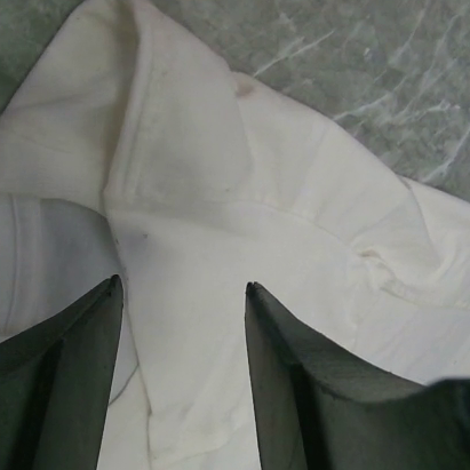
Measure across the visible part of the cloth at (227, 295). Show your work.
Actual span ≈ 20.5 cm
Opposite edges: (145, 426), (335, 125)
Span in the image = √((335 − 145)² + (426 − 125)²) = 356 px
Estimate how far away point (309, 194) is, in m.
0.263
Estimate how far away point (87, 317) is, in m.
0.107
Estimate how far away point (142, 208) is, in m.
0.207
